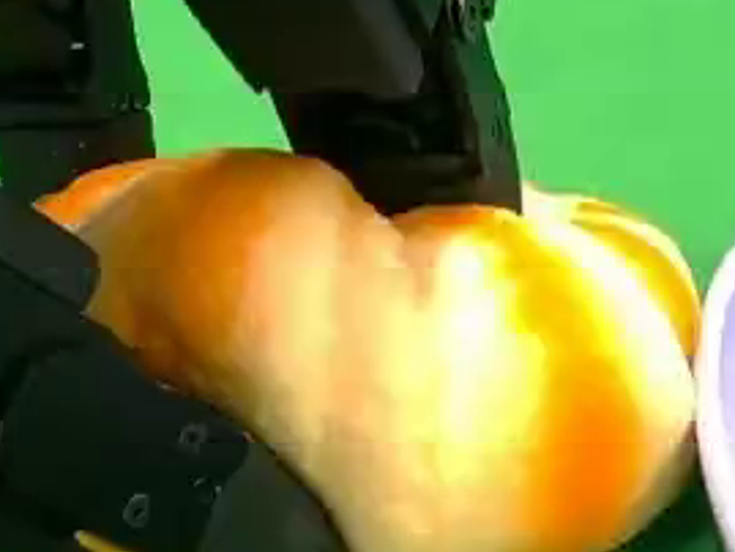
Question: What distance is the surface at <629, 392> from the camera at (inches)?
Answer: 5.5 in

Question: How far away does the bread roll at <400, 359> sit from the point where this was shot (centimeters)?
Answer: 12.7 cm

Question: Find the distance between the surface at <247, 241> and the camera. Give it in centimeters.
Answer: 11.8 cm

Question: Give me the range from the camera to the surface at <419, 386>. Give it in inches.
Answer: 5.0 in

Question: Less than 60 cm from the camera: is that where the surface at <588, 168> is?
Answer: yes

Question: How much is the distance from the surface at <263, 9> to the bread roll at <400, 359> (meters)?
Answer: 0.043 m

